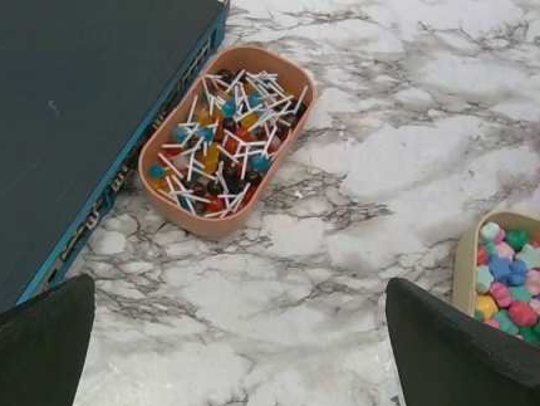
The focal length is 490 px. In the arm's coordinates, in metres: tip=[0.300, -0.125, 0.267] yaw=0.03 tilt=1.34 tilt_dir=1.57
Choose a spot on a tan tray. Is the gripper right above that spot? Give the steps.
Tan tray: pixel (253, 58)
Going straight down, the gripper lands at: (200, 401)
Offset right in the image ≈ 0.031 m
Offset up in the image ≈ 0.310 m
Image right, in the arm's axes = (cos(yaw), sin(yaw)) = (cos(0.03), sin(0.03)) = (1.000, 0.030)
Image up, in the arm's axes = (-sin(yaw), cos(yaw)) = (-0.030, 1.000)
Move = offset right · image right + offset up · image up = 0.031 · (1.000, 0.030) + 0.310 · (-0.030, 1.000) = (0.022, 0.311) m
Target = tip + move = (0.300, -0.125) + (0.022, 0.311) = (0.322, 0.186) m
Length of the move = √(0.022² + 0.311²) = 0.312 m
Lined up (within 0.02 m)? 0.312 ≥ 0.02, so no
